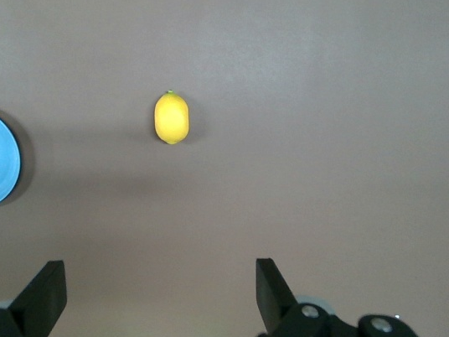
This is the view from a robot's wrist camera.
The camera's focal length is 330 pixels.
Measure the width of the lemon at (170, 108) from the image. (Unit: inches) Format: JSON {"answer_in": 2.2}
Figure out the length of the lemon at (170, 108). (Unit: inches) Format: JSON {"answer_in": 3.6}
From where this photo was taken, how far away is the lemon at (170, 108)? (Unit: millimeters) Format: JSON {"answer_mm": 542}
